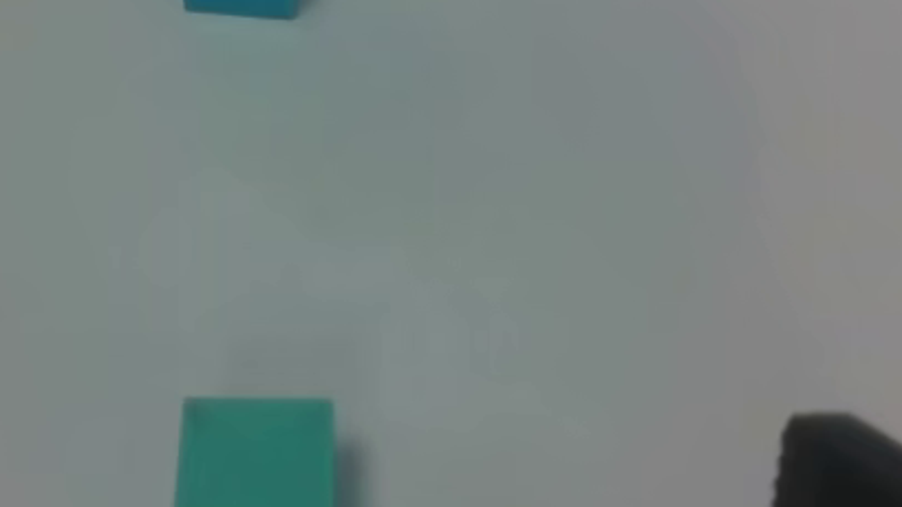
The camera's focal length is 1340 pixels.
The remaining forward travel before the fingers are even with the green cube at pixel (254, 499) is 0.159 m.
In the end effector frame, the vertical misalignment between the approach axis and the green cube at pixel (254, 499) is 0.120 m down.
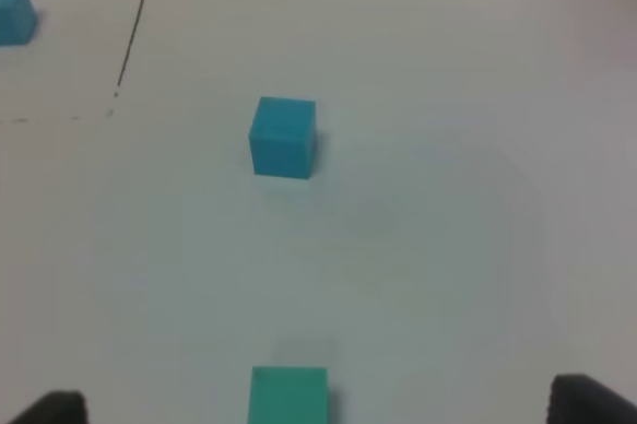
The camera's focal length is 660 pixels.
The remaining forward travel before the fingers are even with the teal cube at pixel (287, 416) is 0.159 m.
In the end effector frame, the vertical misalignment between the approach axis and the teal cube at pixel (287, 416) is 0.120 m down.
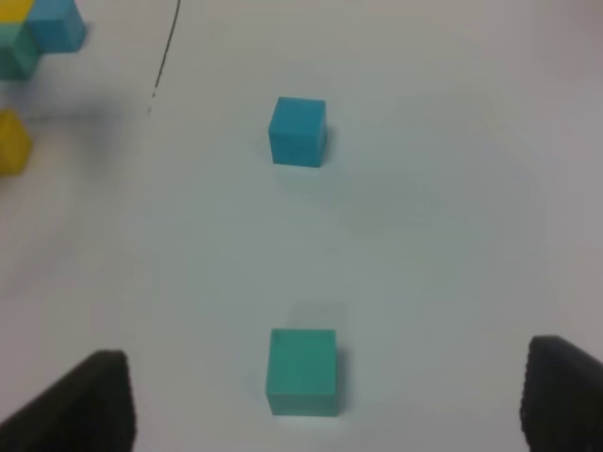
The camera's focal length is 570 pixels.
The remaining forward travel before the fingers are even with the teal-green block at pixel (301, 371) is 0.159 m.
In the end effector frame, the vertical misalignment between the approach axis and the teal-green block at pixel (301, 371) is 0.120 m down.
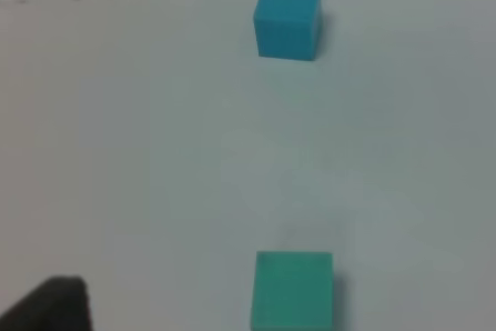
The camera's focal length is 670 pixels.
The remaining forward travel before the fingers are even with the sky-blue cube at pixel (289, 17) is 0.323 m.
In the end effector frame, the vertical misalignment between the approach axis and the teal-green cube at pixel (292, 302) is 0.120 m down.
